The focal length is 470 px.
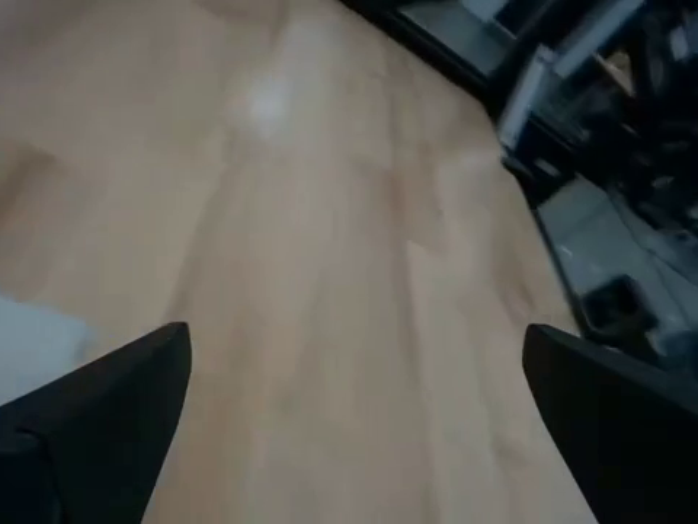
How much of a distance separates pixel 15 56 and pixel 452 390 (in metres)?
0.291

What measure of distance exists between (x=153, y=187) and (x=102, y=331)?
0.282ft

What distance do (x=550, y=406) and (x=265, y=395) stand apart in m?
0.126

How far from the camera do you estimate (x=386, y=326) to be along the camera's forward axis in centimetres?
27.0

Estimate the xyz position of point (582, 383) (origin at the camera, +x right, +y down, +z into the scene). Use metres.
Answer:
(0.043, 0.022, 0.089)

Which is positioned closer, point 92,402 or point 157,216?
point 92,402

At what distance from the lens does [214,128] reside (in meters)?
0.286

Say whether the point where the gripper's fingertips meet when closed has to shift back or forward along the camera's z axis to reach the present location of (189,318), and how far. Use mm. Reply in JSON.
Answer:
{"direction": "forward", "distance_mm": 88}

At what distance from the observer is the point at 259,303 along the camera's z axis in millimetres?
225

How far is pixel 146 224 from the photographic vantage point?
0.692ft

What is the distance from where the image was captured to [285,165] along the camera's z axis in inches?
12.10

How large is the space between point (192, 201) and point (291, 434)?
0.412 ft

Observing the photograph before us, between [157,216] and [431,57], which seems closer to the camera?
[157,216]

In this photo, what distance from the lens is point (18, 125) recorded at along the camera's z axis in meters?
0.201

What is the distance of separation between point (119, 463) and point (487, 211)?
438mm

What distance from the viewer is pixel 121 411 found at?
7.2 centimetres

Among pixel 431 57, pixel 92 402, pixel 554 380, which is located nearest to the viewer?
pixel 92 402

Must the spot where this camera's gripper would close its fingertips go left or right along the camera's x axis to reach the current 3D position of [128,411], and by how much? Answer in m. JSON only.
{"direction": "left", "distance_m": 0.040}

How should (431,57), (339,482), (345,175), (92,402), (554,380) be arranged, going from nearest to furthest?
(92,402)
(554,380)
(339,482)
(345,175)
(431,57)

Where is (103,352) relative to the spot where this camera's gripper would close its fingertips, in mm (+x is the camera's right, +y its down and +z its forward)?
(-94, 13, 57)

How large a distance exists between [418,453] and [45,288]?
0.177 metres

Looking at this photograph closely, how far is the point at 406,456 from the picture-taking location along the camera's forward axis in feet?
0.727

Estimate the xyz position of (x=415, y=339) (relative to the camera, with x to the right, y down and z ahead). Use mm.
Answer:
(38, 46, 279)

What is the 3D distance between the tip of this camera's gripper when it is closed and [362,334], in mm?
146

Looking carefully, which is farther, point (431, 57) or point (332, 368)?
point (431, 57)

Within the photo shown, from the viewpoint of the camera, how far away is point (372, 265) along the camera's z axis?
11.73 inches

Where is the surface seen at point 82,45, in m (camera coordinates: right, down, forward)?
(-0.152, -0.123, 0.259)
